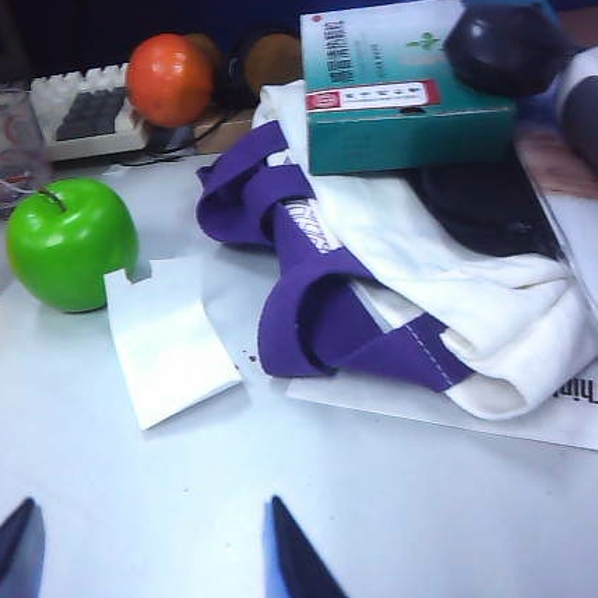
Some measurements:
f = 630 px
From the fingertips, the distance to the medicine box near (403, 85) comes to 12.4 inches.
